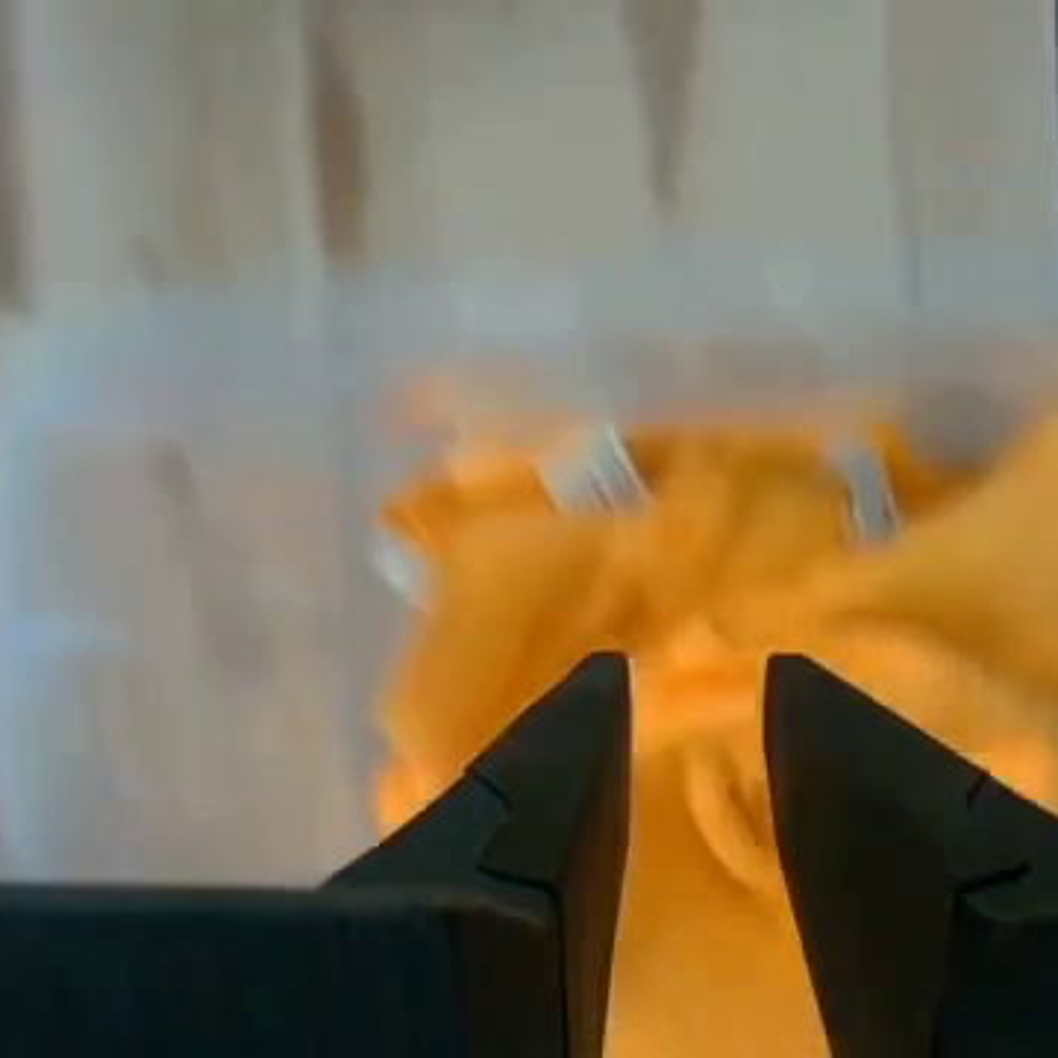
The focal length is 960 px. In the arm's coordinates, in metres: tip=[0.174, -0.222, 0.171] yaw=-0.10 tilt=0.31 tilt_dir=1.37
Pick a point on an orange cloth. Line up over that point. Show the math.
Orange cloth: pixel (683, 586)
Going straight down, the gripper lands at: (655, 607)
Offset right in the picture ≈ 0.006 m
Offset up in the picture ≈ 0.006 m
Picture right, in the arm's axes = (cos(yaw), sin(yaw)) = (cos(-0.10), sin(-0.10)) = (0.995, -0.100)
Picture up, in the arm's axes = (-sin(yaw), cos(yaw)) = (0.100, 0.995)
Move = offset right · picture right + offset up · picture up = 0.006 · (0.995, -0.100) + 0.006 · (0.100, 0.995) = (0.007, 0.005) m
Target = tip + move = (0.174, -0.222) + (0.007, 0.005) = (0.181, -0.217) m
Length of the move = √(0.007² + 0.005²) = 0.009 m
Lined up already (within 0.02 m)? 0.009 < 0.02, so yes
